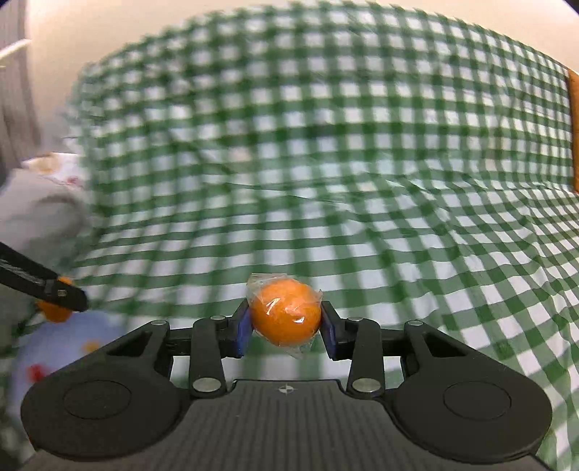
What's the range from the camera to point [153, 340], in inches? 3.0 in
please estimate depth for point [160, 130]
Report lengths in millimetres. 503 mm
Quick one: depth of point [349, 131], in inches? 20.3 in
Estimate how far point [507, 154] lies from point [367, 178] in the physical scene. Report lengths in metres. 0.408 m
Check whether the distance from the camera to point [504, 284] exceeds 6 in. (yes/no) Yes
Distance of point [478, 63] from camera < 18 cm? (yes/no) No
